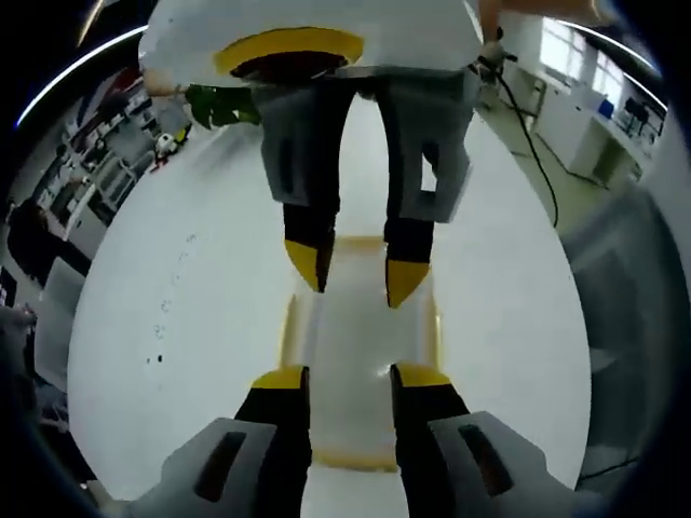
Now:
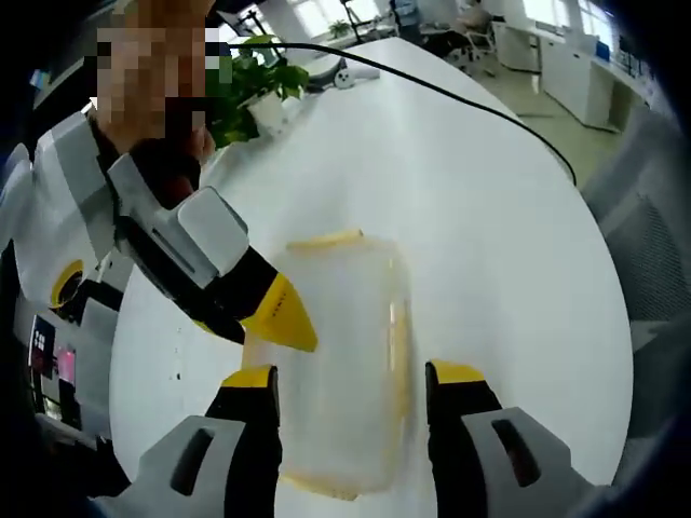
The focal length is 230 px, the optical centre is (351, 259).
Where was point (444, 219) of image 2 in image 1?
[448, 238]
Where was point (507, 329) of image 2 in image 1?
[494, 333]
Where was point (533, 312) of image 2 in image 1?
[514, 322]
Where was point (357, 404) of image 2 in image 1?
[370, 390]
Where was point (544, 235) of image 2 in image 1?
[526, 264]
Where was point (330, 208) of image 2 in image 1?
[346, 210]
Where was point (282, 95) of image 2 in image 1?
hidden
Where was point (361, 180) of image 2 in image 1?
[376, 189]
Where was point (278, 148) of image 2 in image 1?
hidden
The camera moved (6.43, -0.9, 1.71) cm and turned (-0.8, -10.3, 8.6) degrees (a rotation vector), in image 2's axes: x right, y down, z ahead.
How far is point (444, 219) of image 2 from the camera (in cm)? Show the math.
In image 1: (448, 238)
Lens distortion: too large to triangulate
Depth by eye ≈ 22.5 cm
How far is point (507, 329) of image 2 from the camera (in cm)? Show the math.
In image 1: (494, 333)
Lens distortion: too large to triangulate
Depth by eye ≈ 15.4 cm
